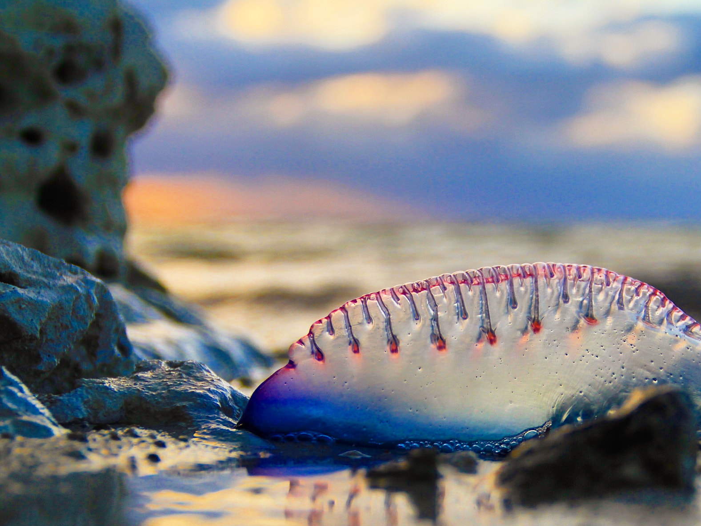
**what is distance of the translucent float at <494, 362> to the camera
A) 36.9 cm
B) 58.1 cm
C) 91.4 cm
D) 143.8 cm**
A

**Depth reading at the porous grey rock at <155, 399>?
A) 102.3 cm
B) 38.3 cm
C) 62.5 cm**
B

